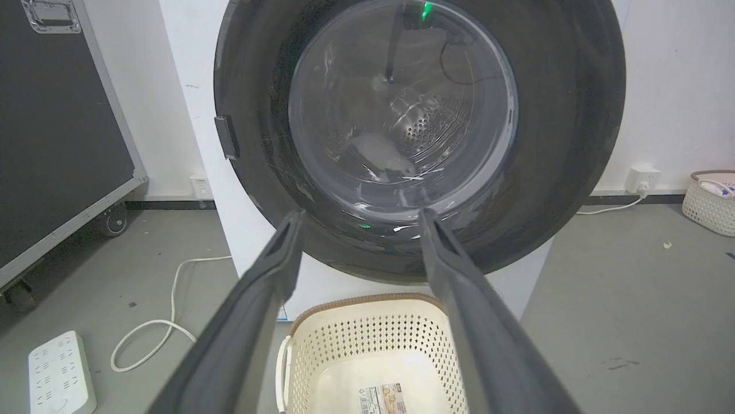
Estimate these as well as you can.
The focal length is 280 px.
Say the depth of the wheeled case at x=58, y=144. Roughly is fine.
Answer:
75 centimeters
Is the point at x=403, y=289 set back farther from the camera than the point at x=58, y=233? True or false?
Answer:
False
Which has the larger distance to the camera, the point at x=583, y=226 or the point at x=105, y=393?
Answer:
The point at x=583, y=226
